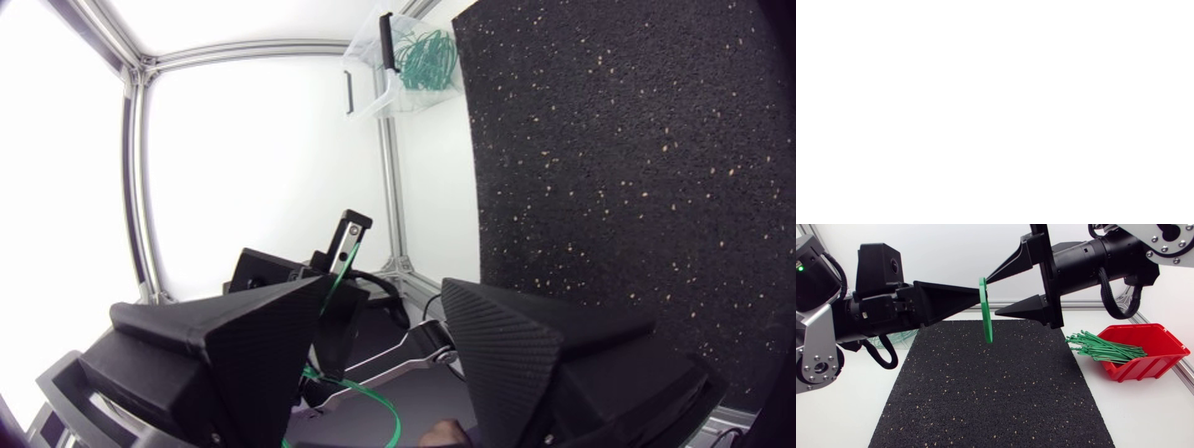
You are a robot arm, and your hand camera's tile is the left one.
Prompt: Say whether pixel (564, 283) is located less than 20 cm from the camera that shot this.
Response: No

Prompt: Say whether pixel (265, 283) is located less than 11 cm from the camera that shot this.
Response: No

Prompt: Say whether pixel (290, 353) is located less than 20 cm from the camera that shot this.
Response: Yes

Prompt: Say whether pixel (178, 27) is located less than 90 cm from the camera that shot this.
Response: Yes

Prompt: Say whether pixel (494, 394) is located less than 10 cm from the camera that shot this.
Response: Yes

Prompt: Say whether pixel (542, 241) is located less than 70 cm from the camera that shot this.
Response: Yes

